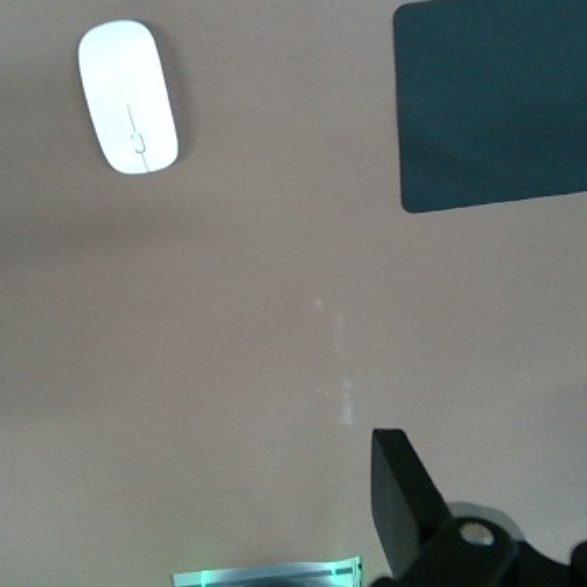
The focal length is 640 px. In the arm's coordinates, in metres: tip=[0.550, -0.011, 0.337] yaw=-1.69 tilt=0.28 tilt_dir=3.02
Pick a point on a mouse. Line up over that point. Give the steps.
Mouse: pixel (119, 63)
Going straight down, the gripper lands at: (211, 122)
Gap right in the image ≈ -0.065 m
Gap up in the image ≈ 0.047 m
Image right, in the arm's axes = (cos(yaw), sin(yaw)) = (cos(-1.69), sin(-1.69)) = (-0.119, -0.993)
Image up, in the arm's axes = (-sin(yaw), cos(yaw)) = (0.993, -0.119)
Move = gap right × image right + gap up × image up = -0.065 × (-0.119, -0.993) + 0.047 × (0.993, -0.119) = (0.054, 0.059) m
Goal = tip + move = (0.550, -0.011) + (0.054, 0.059) = (0.604, 0.048) m
Distance to move = √(0.054² + 0.059²) = 0.080 m
Lined up before the move (within 0.02 m)? 0.080 ≥ 0.02, so no
